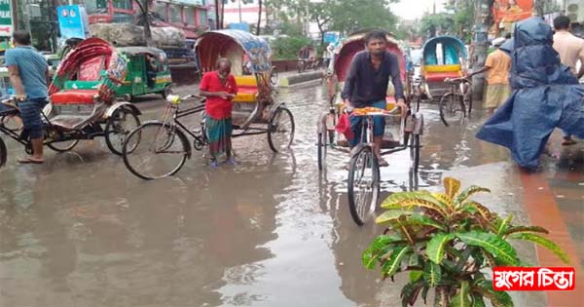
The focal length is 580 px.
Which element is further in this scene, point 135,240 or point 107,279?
point 135,240

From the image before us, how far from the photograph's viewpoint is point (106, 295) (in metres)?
3.61

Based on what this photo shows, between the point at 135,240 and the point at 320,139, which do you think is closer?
the point at 135,240

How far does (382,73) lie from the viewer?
5.51 m

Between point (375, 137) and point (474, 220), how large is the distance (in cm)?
342

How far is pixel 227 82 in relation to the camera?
7.14 m

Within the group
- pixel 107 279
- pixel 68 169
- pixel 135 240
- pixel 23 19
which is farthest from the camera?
pixel 23 19

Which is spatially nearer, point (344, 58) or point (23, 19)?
point (344, 58)

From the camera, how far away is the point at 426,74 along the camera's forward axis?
1258 centimetres

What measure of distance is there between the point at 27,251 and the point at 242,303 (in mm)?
1999

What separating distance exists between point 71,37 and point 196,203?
13.1 meters

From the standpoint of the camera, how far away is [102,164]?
25.4 feet

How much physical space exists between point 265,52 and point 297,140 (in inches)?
59.3

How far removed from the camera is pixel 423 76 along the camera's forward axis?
496 inches

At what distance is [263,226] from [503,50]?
13.7 feet

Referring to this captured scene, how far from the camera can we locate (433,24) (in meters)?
52.0

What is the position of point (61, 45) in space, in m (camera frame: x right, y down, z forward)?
(-7.67, -3.60, 19.16)

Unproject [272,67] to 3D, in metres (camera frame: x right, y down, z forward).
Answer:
(-0.32, -1.37, 9.18)

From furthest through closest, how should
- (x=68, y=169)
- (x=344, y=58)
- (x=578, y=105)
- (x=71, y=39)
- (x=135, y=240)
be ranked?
(x=71, y=39)
(x=344, y=58)
(x=68, y=169)
(x=578, y=105)
(x=135, y=240)

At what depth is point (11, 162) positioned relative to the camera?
7930 mm

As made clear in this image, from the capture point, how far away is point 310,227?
4.87 meters

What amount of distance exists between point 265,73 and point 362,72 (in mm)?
3416

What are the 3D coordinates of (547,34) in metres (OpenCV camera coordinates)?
(2.71, -1.26, 6.11)
